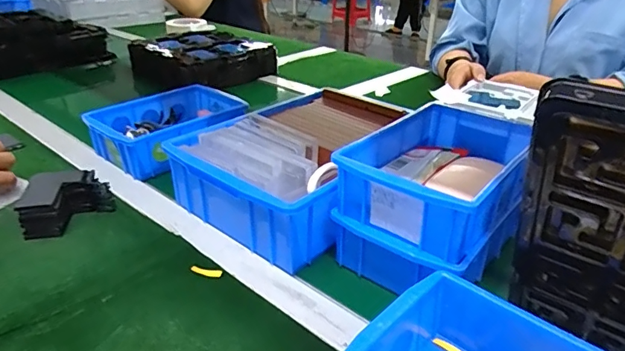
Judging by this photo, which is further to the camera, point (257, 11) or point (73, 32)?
point (257, 11)

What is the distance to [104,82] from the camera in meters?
1.18

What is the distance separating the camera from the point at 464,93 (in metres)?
0.75

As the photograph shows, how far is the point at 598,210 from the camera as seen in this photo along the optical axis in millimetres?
267

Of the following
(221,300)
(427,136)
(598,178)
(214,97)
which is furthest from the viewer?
(214,97)

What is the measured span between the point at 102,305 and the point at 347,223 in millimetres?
228

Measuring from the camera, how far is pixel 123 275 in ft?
1.44

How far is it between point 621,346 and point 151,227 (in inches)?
17.58

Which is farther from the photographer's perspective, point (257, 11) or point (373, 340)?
point (257, 11)

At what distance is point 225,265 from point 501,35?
845 mm

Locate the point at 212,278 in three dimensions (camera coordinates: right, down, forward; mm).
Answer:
(-95, 97, 437)

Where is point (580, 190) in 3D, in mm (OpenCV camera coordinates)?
(153, 9, 264)

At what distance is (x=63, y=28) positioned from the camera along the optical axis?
1.18 m

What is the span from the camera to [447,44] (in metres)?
1.06

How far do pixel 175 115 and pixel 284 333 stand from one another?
46.7 centimetres

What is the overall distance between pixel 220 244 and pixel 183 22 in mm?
944

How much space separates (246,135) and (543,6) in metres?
0.75

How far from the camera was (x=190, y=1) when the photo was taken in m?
1.59

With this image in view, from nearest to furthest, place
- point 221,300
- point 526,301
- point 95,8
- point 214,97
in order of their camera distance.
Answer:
1. point 526,301
2. point 221,300
3. point 214,97
4. point 95,8

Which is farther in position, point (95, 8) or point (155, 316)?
point (95, 8)

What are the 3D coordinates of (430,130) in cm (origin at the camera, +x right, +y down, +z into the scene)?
(13.7, -5.2, 53.5)

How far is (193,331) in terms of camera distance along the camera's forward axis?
1.248ft

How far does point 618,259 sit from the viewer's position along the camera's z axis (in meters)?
0.28
